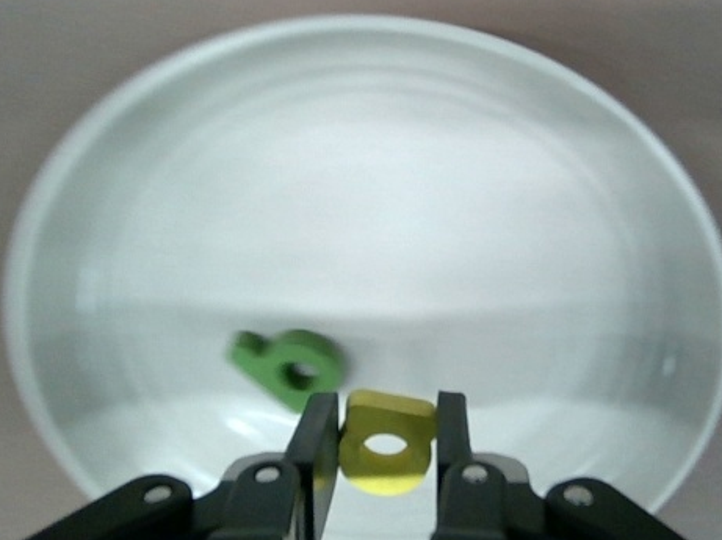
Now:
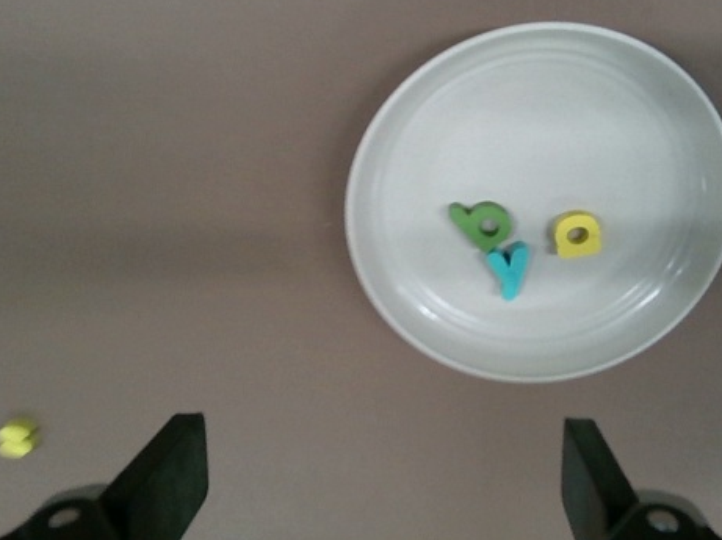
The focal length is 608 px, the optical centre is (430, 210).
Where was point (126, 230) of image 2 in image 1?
out of view
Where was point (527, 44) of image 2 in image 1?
[339, 58]
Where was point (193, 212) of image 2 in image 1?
out of view
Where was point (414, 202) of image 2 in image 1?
[168, 328]
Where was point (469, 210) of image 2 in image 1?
[264, 345]
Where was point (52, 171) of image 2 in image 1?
out of view
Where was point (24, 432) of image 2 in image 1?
out of view
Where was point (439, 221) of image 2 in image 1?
[213, 358]
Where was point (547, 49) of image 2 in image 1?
[382, 68]
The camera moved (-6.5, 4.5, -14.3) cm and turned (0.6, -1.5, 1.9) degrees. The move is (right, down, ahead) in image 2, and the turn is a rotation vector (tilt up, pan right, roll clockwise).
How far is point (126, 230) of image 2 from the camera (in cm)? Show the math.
Same point in image 1: out of view, so can't triangulate
Depth ≈ 34.9 cm
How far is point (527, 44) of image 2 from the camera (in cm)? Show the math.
Same point in image 1: (339, 58)
Lens distortion: small
With the camera's turn undone = (339, 58) rotated by (-0.6, 1.5, -1.9) degrees = (351, 68)
Shift in x = 351 − 527 = -176 px
Pixels from centre = 351 − 430 = -79 px
Depth = (focal length × move right − pixels from centre × move ahead) ÷ shift = (608 × (-6.5) − (-79) × (-14.3)) ÷ (-176) = (-3952 − 1129.7) ÷ (-176) = -5081.7 ÷ (-176) = 28.9 cm
